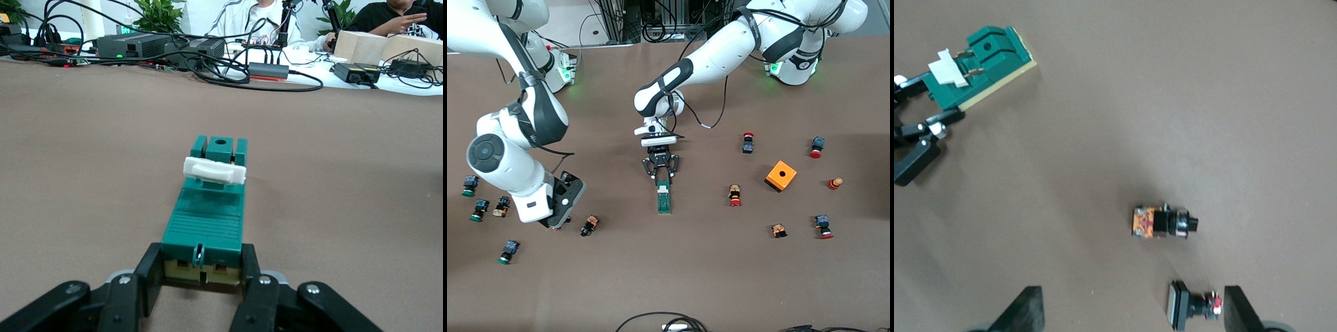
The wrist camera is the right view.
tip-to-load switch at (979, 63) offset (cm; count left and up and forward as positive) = [18.7, 17.5, 21.2]
